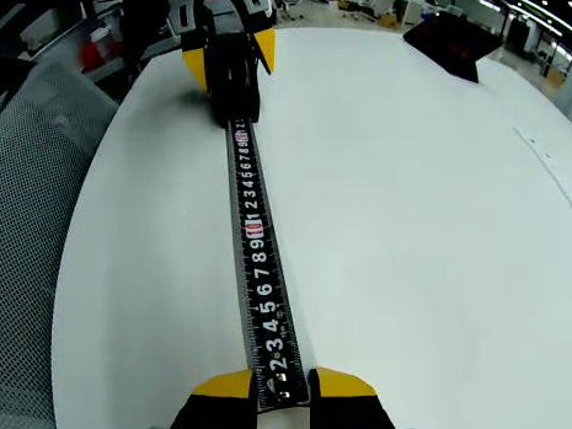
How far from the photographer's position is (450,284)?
14.0cm

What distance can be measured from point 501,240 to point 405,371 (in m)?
0.14

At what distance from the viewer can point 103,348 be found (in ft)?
0.39

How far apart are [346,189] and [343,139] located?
0.06 metres

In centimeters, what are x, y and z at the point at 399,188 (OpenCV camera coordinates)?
(8.6, -2.1, 18.6)

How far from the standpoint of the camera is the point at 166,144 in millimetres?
229

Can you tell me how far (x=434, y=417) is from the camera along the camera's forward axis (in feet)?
0.30

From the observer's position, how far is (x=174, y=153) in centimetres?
22.0

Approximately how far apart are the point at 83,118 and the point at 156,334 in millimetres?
338

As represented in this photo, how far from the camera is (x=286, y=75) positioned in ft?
0.99

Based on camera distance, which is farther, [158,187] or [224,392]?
[158,187]

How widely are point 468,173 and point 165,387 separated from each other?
0.943 ft

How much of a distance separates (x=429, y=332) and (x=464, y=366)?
34mm

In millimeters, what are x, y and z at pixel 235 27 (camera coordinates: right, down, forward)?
(-47, -181, 199)

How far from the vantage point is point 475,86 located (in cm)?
34.2

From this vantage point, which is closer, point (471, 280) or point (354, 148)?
point (471, 280)

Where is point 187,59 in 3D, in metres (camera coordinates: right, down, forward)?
(-0.096, -0.157, 0.214)

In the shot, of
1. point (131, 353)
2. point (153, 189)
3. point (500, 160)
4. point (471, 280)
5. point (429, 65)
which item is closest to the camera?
point (131, 353)

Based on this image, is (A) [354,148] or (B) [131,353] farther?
(A) [354,148]

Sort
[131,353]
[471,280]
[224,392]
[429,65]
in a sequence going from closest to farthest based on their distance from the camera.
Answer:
[224,392] < [131,353] < [471,280] < [429,65]

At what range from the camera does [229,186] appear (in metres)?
0.19

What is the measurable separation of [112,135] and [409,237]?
32.8 centimetres

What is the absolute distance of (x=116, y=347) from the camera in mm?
119
